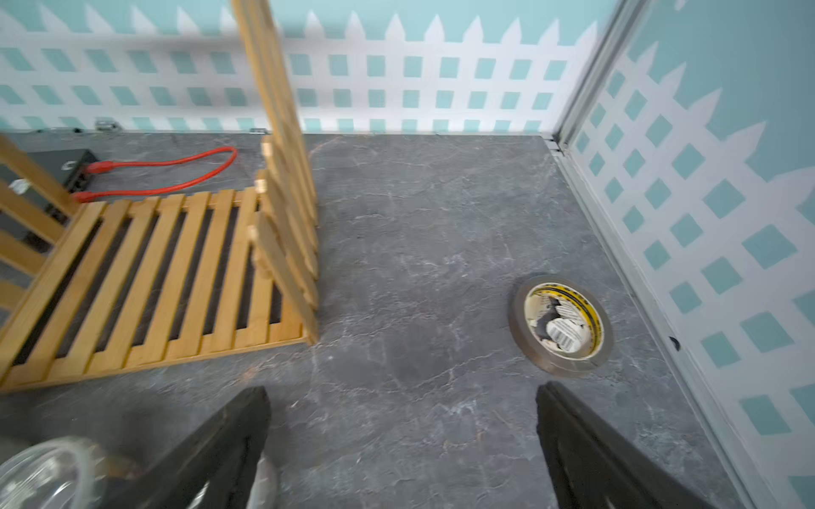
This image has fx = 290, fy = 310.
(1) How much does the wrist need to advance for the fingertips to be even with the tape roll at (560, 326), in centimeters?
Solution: 17.4
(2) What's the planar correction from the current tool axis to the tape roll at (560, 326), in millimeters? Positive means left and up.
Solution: [-166, -117]
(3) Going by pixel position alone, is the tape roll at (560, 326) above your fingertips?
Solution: yes
